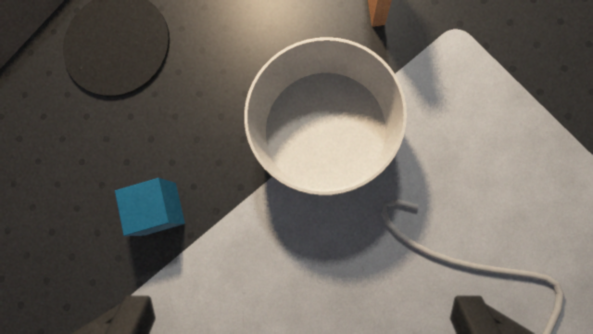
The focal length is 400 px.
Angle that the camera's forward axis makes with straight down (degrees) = 10
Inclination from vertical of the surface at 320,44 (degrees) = 4
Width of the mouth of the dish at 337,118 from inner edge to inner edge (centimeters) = 10
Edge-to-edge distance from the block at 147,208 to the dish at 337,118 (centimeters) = 7
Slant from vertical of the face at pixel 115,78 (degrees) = 90
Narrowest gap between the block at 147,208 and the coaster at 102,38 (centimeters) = 8
